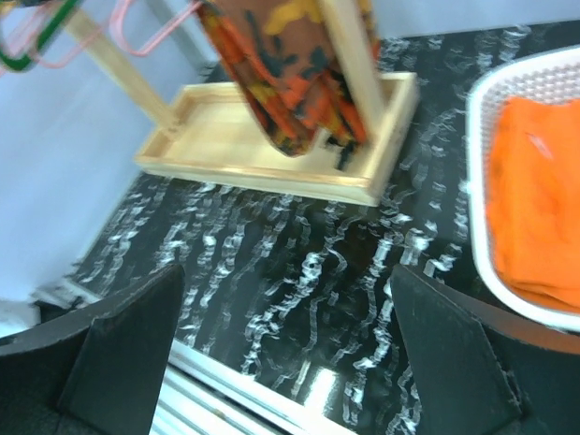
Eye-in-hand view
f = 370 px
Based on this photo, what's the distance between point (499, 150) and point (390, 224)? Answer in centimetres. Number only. 16.9
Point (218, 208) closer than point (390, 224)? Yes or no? no
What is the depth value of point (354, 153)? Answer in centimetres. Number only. 56.7
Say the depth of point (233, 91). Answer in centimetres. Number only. 83.2
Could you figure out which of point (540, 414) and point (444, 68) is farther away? point (444, 68)
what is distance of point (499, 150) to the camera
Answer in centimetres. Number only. 46.5
